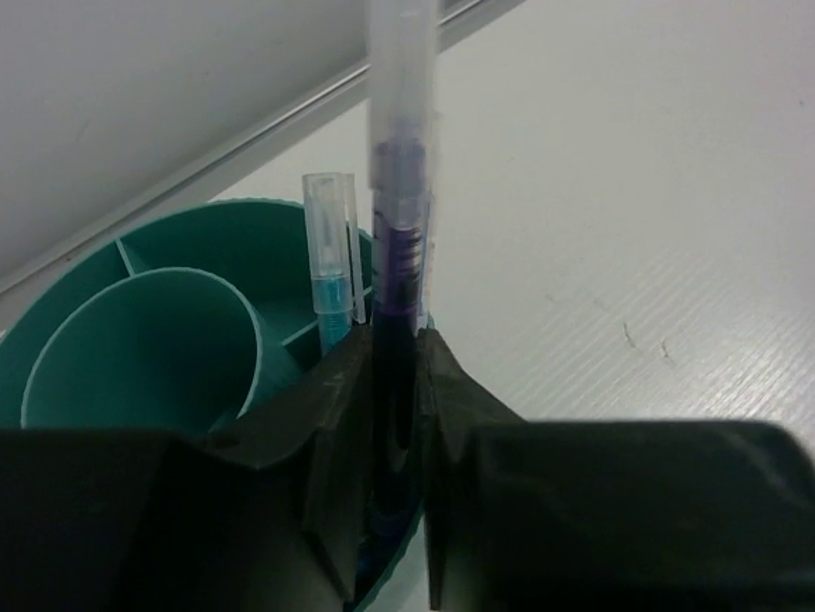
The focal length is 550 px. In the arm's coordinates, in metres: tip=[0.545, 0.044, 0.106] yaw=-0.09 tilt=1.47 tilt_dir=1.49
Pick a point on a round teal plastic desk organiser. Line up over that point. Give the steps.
Round teal plastic desk organiser: at (182, 322)
Going straight down, the gripper lands at: (438, 450)
Error right in the image ≈ -0.068 m
Error up in the image ≈ 0.015 m
Image right, in the arm's axes = (cos(yaw), sin(yaw)) = (cos(-0.09), sin(-0.09)) = (0.996, -0.090)
Image up, in the arm's axes = (-sin(yaw), cos(yaw)) = (0.090, 0.996)
Move = error right × image right + error up × image up = -0.068 × (0.996, -0.090) + 0.015 × (0.090, 0.996) = (-0.066, 0.021) m
Goal = tip + move = (0.545, 0.044) + (-0.066, 0.021) = (0.479, 0.065) m
Distance to move = √((-0.066)² + 0.021²) = 0.069 m
Lined up before the move (within 0.02 m)? 0.069 ≥ 0.02, so no
